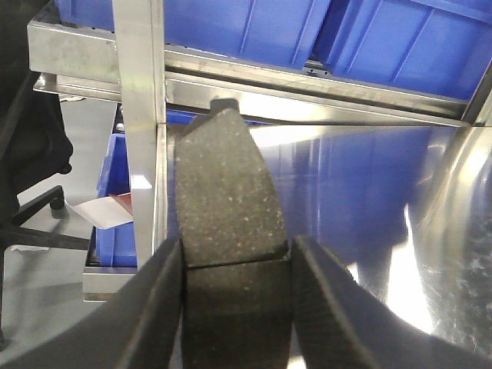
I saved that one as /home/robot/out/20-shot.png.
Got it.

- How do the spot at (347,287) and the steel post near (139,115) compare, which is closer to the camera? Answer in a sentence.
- The spot at (347,287) is closer.
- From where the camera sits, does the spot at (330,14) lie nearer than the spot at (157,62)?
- No
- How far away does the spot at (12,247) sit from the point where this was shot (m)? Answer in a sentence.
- I'd estimate 1.325 meters.
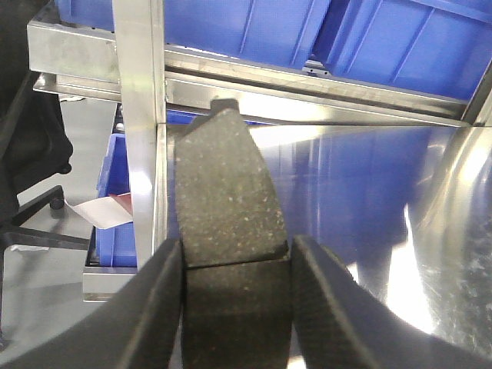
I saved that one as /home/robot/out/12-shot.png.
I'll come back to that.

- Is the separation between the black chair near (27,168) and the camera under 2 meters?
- Yes
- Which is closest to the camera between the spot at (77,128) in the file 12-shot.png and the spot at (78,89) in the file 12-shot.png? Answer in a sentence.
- The spot at (78,89) in the file 12-shot.png is closer to the camera.
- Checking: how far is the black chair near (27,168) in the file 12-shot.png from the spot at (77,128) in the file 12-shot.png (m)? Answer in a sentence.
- They're about 1.097 meters apart.
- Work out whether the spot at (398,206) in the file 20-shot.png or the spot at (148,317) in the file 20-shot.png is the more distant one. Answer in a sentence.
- That would be the spot at (398,206) in the file 20-shot.png.
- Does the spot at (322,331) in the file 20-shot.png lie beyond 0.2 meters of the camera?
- No
